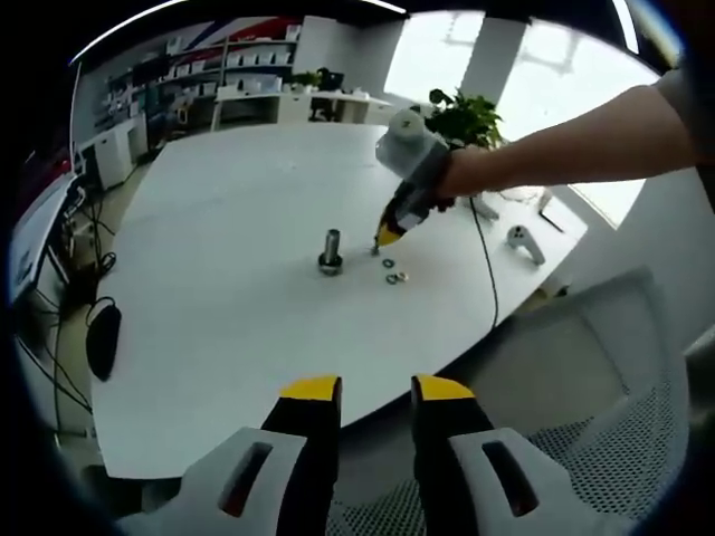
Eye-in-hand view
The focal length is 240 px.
Q: Could you check which is nearer to the camera, the spot at pixel (x=201, y=121) or the stud near (x=331, y=250)?
A: the stud near (x=331, y=250)
Q: Which one is deeper in the image, the spot at pixel (x=349, y=448) or the spot at pixel (x=531, y=111)?
A: the spot at pixel (x=531, y=111)
Q: Tell me the distance from the viewpoint to the spot at pixel (x=478, y=101).
A: 735 mm
Q: What's the z-distance of the spot at pixel (x=350, y=467) from the camera?
A: 182 mm
Q: Would you say the spot at pixel (x=377, y=438) lies more than 500 mm from where the camera is? (Y/N)
A: N
Q: At what distance from the camera does the spot at pixel (x=487, y=108) appear?
A: 725 mm
Q: In three-dimensional space, how far apart are the stud near (x=331, y=250) and the spot at pixel (x=349, y=448)?
A: 252 mm
